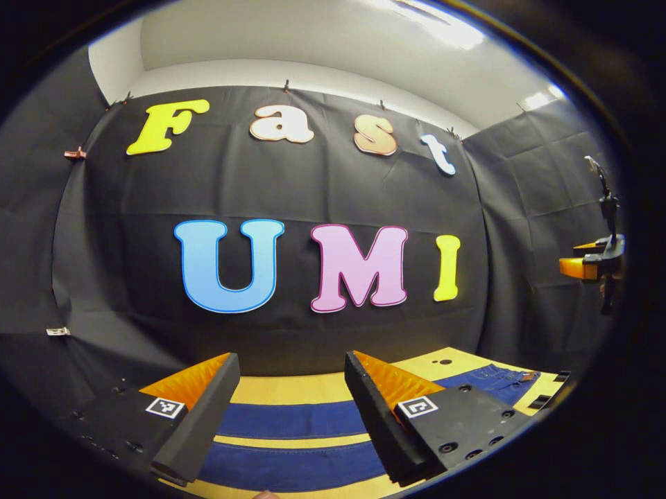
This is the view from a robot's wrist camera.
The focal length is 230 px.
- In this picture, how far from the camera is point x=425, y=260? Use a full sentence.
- From the lens, point x=425, y=260 is about 732 millimetres away.
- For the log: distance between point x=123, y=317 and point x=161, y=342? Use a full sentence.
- The actual distance between point x=123, y=317 and point x=161, y=342 is close to 156 millimetres.
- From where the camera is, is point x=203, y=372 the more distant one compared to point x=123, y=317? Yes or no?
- no
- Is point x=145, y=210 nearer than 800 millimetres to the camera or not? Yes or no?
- yes
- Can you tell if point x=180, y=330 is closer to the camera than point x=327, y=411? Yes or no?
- no
